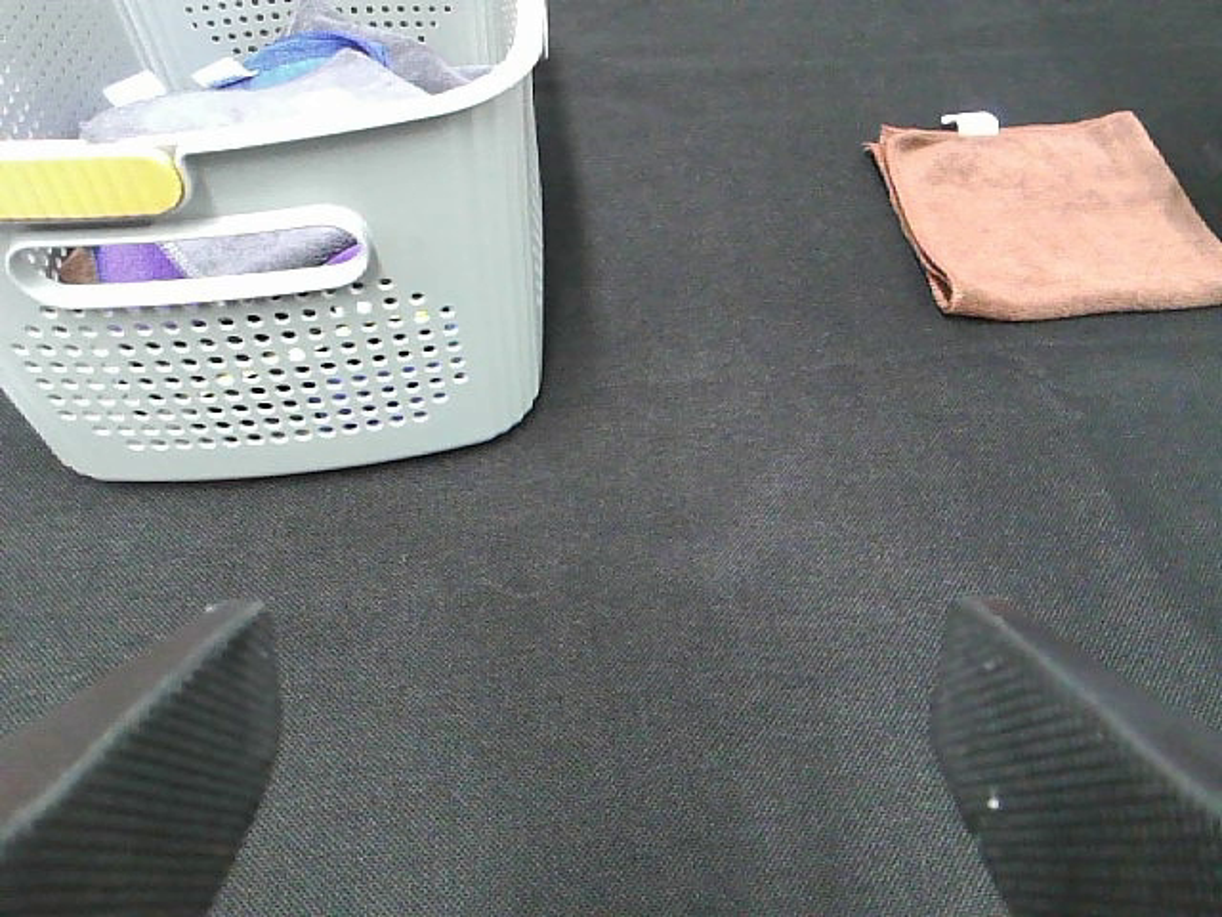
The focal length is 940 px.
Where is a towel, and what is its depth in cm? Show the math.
Pixel: (1041, 220)
Endpoints: (901, 227), (1193, 208)
Size in pixels = sqrt((1193 - 901)^2 + (227 - 208)^2) = 293 px
True size ≈ 16.1 cm
Distance from the camera = focal length * true size / size in pixels = 940 * 16.1 / 293 = 51.7 cm
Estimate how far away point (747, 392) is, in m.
0.46
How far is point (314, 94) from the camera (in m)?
0.46
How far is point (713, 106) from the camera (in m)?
0.62
